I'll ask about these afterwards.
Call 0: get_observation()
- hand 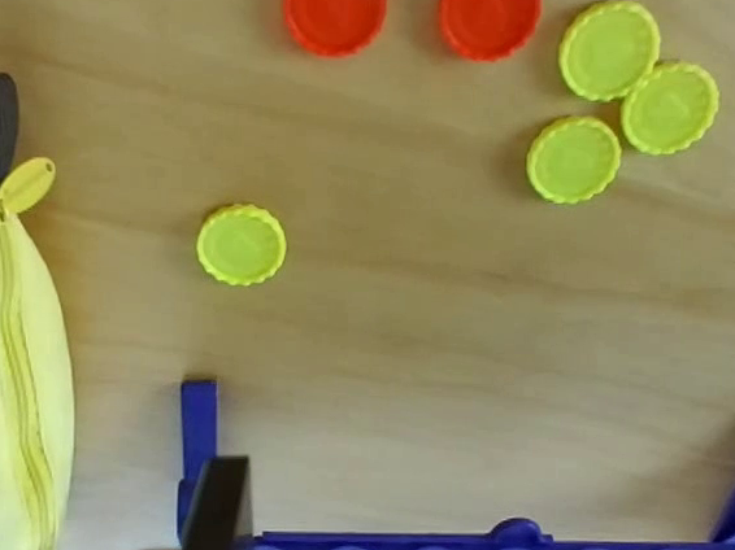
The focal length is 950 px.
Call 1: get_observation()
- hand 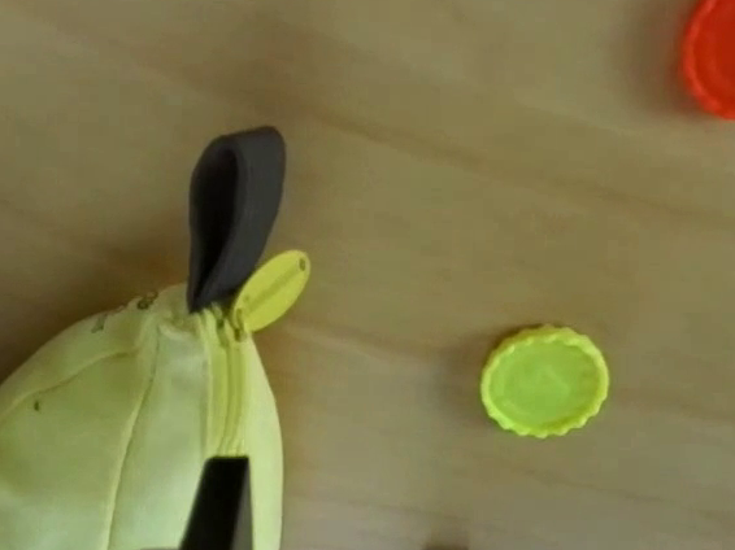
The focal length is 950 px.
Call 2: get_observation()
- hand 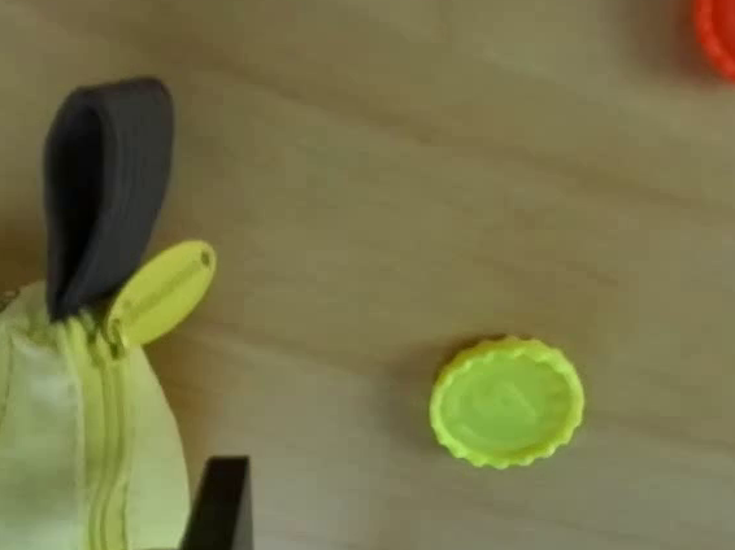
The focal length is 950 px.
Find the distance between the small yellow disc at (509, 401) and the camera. 0.201 m
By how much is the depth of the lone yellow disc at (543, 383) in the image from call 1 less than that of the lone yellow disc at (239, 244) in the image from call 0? 0.103 m
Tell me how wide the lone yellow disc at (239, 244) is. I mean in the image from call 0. 0.034 m
